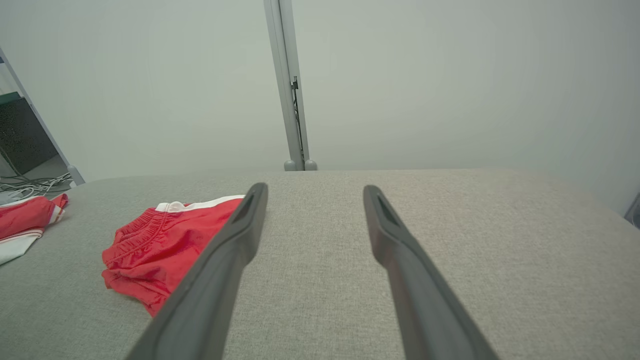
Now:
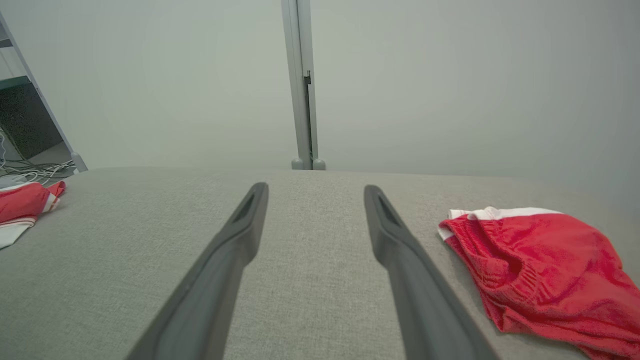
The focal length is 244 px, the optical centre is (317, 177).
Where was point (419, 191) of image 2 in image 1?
[401, 184]
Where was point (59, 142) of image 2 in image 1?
[53, 156]
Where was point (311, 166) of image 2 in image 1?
[303, 167]
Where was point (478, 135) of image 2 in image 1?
[459, 130]
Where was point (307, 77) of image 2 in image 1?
[294, 82]
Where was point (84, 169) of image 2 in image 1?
[81, 181]
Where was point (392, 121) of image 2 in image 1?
[378, 120]
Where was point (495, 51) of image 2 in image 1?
[469, 50]
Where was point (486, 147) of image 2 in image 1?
[468, 141]
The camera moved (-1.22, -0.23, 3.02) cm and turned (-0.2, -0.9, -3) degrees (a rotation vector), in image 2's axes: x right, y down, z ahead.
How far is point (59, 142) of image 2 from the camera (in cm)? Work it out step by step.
Match in image 1: (53, 156)
Lens distortion: too large to triangulate
Estimated depth ≈ 172.9 cm
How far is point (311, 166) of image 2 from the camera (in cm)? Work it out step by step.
Match in image 1: (303, 167)
Lens distortion: small
Corrected for the turn = (303, 167) rotated by (0.2, 0.9, 3) degrees = (307, 166)
Shift in x = 307 - 311 = -4 px, too small to triangulate
Estimated depth ≈ 78.6 cm
